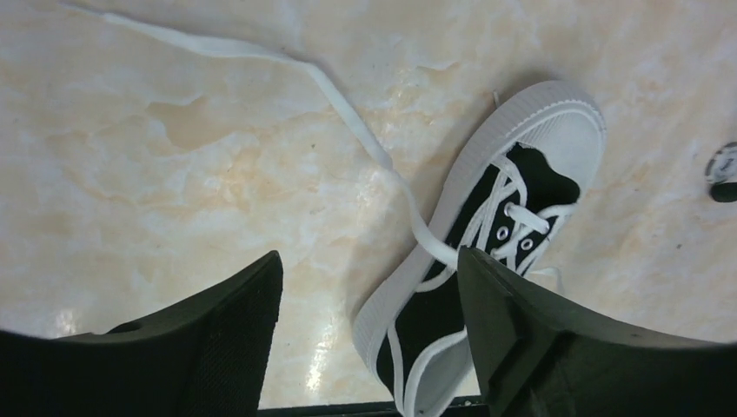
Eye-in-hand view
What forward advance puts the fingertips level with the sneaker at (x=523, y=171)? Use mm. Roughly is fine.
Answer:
85 mm
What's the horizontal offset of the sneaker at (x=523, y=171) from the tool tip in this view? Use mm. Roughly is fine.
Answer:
right: 92 mm
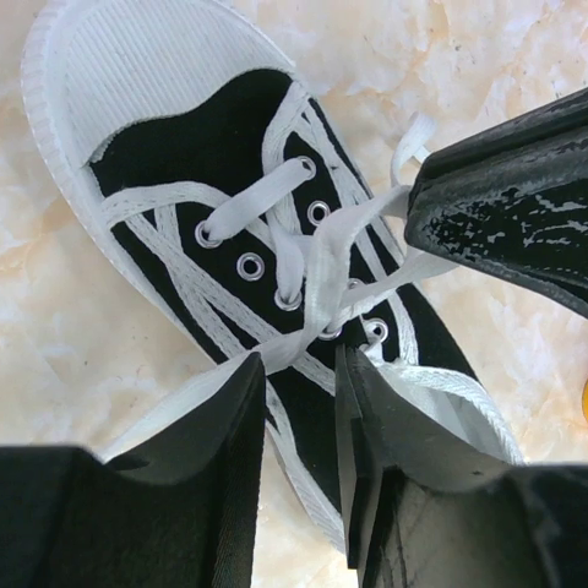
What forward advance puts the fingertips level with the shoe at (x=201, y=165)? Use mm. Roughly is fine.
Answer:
54 mm
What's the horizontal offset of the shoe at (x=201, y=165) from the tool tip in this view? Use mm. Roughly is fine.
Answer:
left: 33 mm
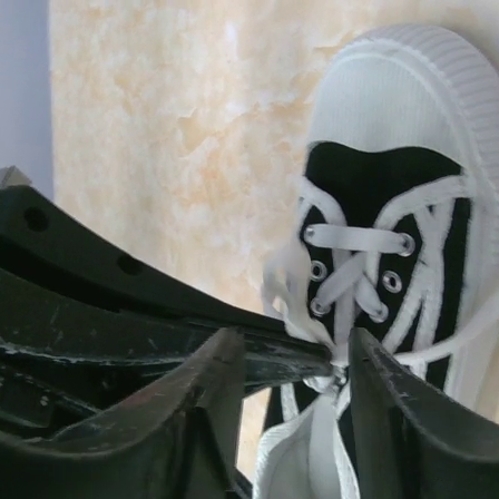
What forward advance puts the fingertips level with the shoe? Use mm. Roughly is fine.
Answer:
41 mm
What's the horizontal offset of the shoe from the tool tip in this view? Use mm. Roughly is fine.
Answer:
right: 38 mm
